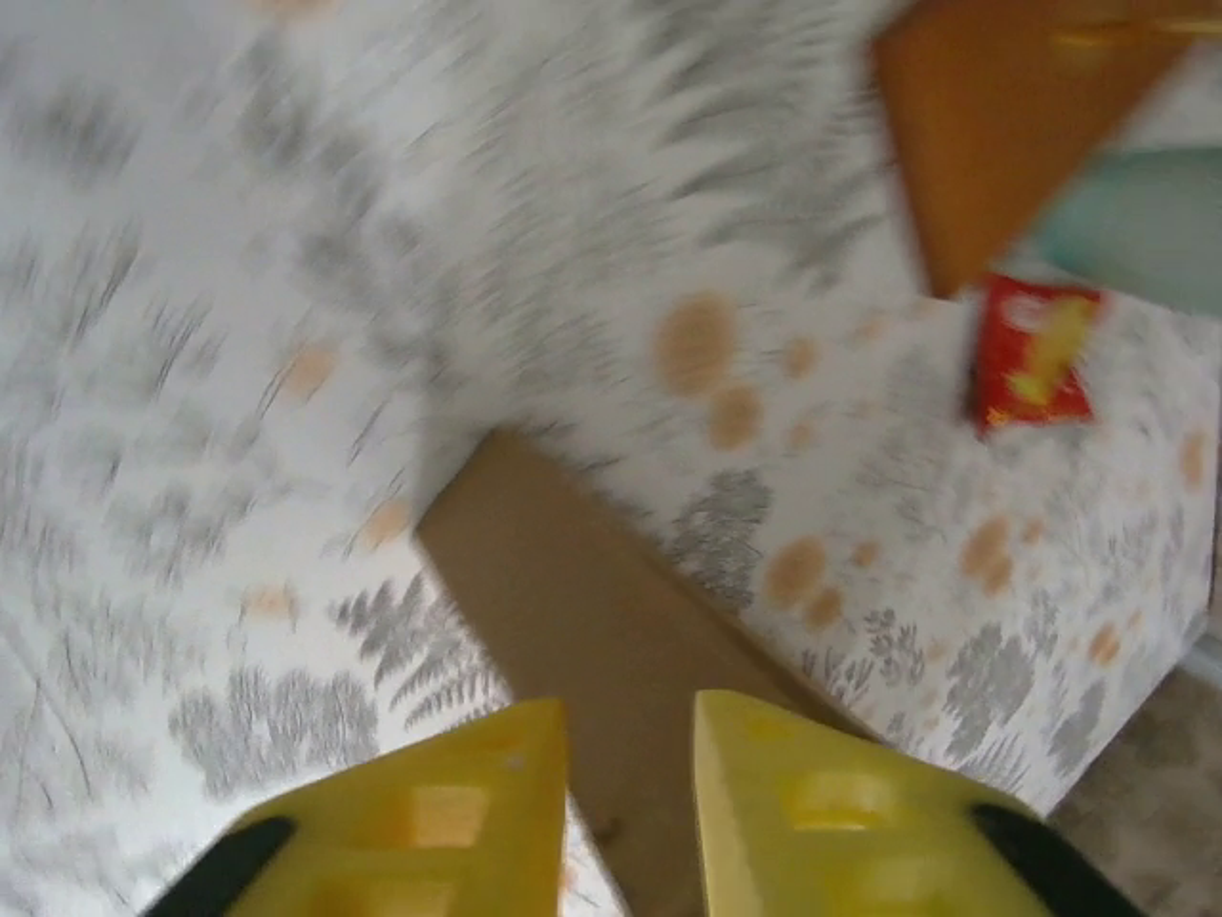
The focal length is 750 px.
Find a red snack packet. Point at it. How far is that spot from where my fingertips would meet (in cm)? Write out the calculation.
Where the fingertips would meet: at (631, 732), depth ≈ 9.4 cm
Red snack packet: at (1037, 325), depth ≈ 37.1 cm
Ahead = object depth - fingertip depth = 37.1 - 9.4 = 27.7 cm
Right of the fingertips ≈ 20.9 cm
Down from the fingertips ≈ -10.2 cm
Straight-line distance = sqrt(ahead^2 + right^2 + down^2) = sqrt(27.7^2 + 20.9^2 + (-10.2)^2) = 36.2 cm
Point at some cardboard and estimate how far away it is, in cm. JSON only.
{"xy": [587, 621], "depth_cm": 18.8}
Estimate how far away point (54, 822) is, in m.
0.226
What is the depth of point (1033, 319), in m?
0.369
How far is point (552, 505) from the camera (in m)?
0.218
